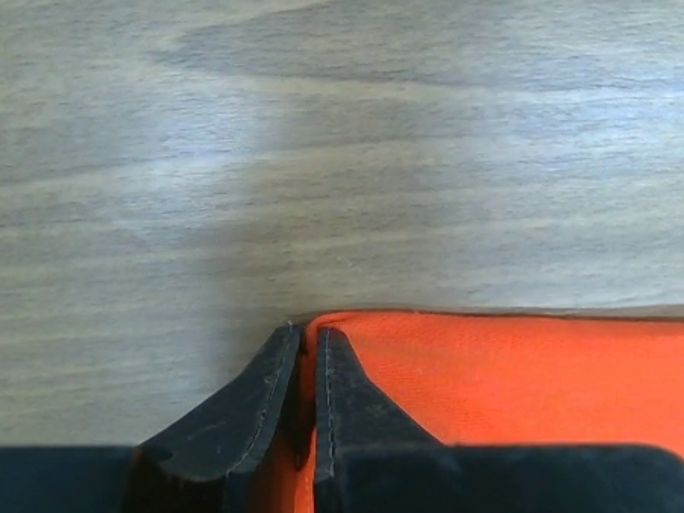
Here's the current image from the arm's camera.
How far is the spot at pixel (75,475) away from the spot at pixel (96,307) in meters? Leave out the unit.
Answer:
0.123
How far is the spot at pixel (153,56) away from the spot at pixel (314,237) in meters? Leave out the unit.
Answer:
0.055
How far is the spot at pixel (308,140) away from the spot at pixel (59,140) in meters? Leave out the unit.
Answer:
0.058
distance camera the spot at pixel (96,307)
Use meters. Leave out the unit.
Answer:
0.147
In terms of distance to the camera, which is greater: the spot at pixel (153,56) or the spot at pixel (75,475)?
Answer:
spot at pixel (153,56)
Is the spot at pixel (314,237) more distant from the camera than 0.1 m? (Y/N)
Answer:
Y.
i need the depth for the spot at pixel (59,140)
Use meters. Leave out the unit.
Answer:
0.136
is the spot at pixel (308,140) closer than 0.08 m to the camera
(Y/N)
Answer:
N.
